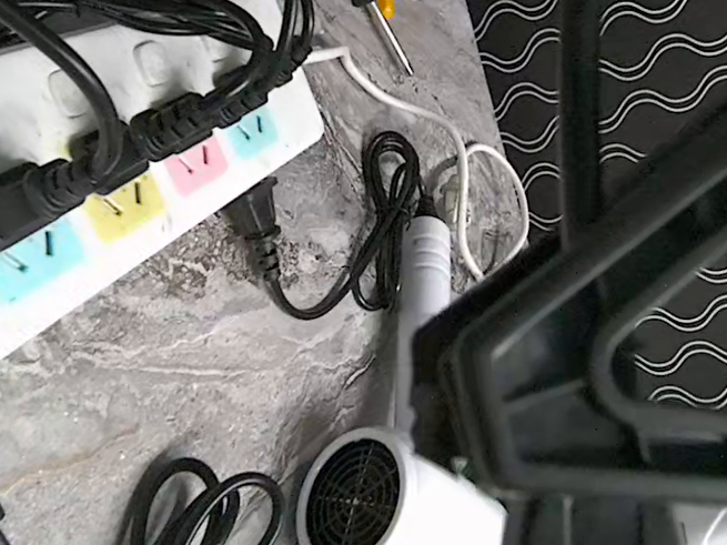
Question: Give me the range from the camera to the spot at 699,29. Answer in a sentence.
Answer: Judging by eye, the spot at 699,29 is 657 mm from the camera.

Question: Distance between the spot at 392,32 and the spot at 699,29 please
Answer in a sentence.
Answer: The spot at 699,29 lies at a distance from the spot at 392,32 of about 328 mm.

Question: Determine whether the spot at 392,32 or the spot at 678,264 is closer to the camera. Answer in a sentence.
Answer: For the spot at 392,32 versus the spot at 678,264, closer to the camera is the spot at 678,264.

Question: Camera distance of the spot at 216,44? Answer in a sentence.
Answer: Judging by eye, the spot at 216,44 is 334 mm from the camera.

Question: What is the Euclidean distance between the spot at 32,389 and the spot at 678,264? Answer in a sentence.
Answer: From the spot at 32,389 to the spot at 678,264 it is 247 mm.

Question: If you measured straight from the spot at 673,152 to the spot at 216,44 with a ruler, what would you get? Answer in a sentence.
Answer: The distance from the spot at 673,152 to the spot at 216,44 is 284 mm.

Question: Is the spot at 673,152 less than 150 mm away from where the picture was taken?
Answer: yes

